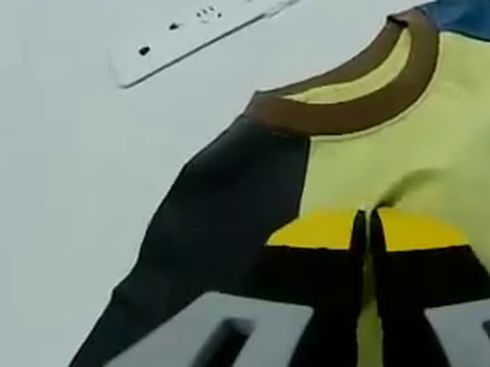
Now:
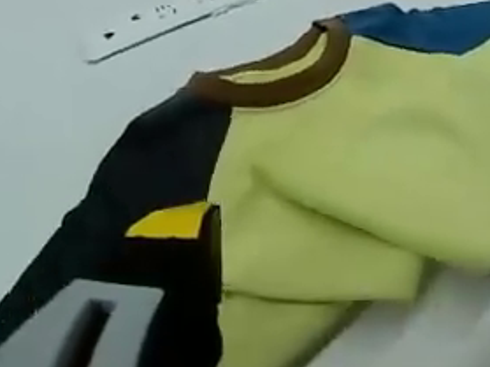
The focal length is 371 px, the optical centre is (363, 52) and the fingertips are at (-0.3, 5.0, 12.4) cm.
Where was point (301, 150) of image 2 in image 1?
[400, 182]
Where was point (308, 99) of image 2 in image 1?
[400, 117]
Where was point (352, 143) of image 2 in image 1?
[457, 167]
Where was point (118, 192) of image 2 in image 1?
[179, 256]
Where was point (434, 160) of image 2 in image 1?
out of view
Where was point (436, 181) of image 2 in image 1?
out of view
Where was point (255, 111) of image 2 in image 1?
[338, 139]
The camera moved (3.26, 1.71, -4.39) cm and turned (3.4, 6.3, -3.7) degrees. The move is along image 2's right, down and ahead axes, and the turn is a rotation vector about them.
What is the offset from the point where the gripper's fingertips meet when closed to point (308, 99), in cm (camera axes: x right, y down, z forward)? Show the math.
Same point in image 1: (400, 117)
Lens distortion: small
Without the rotation = (400, 117) rotated by (-3.4, -6.3, 3.7) degrees = (354, 141)
Disparity in x = 354 − 308 = 46 px
Pixels from centre = 354 − 363 = -9 px
Depth = (focal length × move right − pixels from centre × move ahead) ÷ disparity = (371 × 3.26 − (-9) × (-4.39)) ÷ 46 = (1209.46 − 39.51) ÷ 46 = 1169.95 ÷ 46 = 25.4 cm
Right of the camera ≈ -3.9 cm
Down from the camera ≈ 3.3 cm
Offset = (right, down, depth) − fingertips = (-3.9, 3.3, 25.4) − (-0.3, 5.0, 12.4) = (-3.6, -1.7, 13.0) cm
Would closing now pinch that exact spot? no
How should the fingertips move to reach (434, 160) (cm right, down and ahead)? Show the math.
Same point in image 1: out of view, so can't triangulate
Depth ≈ 21.9 cm
Right of the camera ≈ 4.4 cm
Down from the camera ≈ 6.7 cm
Offset = (right, down, depth) − fingertips = (4.4, 6.7, 21.9) − (-0.3, 5.0, 12.4) = (4.7, 1.7, 9.5) cm
Would closing now pinch that exact spot? no
